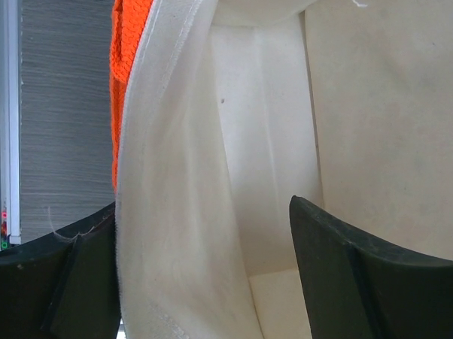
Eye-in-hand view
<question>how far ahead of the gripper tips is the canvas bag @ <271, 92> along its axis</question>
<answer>0.204 metres</answer>
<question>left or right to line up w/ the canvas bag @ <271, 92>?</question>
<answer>Right</answer>
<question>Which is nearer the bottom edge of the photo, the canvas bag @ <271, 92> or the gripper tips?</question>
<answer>The gripper tips</answer>
